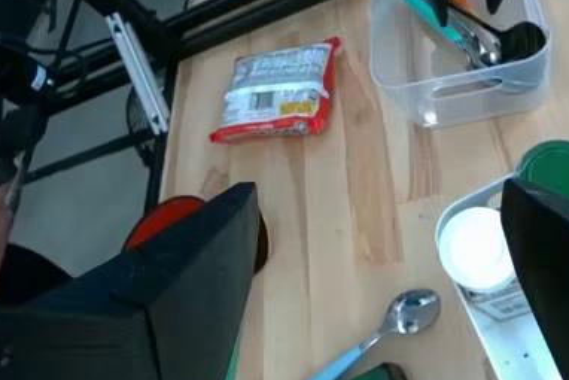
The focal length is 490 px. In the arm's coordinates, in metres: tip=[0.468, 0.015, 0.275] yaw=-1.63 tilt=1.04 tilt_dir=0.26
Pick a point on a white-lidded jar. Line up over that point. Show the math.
White-lidded jar: at (480, 246)
Spot straight below the gripper: (559, 367)
Offset right in the image ≈ -0.015 m
Offset up in the image ≈ 0.046 m
Image right, in the arm's axes = (cos(yaw), sin(yaw)) = (cos(-1.63), sin(-1.63)) = (-0.059, -0.998)
Image up, in the arm's axes = (-sin(yaw), cos(yaw)) = (0.998, -0.059)
Move = offset right · image right + offset up · image up = -0.015 · (-0.059, -0.998) + 0.046 · (0.998, -0.059) = (0.047, 0.012) m
Target = tip + move = (0.468, 0.015) + (0.047, 0.012) = (0.515, 0.027) m
Length of the move = √(0.047² + 0.012²) = 0.049 m
Lined up before the move (within 0.02 m)? 0.049 ≥ 0.02, so no
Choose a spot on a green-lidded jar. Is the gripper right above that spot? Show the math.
Green-lidded jar: at (559, 175)
Spot straight below the gripper: (559, 367)
Offset right in the image ≈ 0.032 m
Offset up in the image ≈ 0.079 m
Image right, in the arm's axes = (cos(yaw), sin(yaw)) = (cos(-1.63), sin(-1.63)) = (-0.059, -0.998)
Image up, in the arm's axes = (-sin(yaw), cos(yaw)) = (0.998, -0.059)
Move = offset right · image right + offset up · image up = 0.032 · (-0.059, -0.998) + 0.079 · (0.998, -0.059) = (0.077, -0.037) m
Target = tip + move = (0.468, 0.015) + (0.077, -0.037) = (0.545, -0.022) m
Length of the move = √(0.077² + (-0.037)²) = 0.085 m
Lined up (within 0.02 m)? 0.085 ≥ 0.02, so no
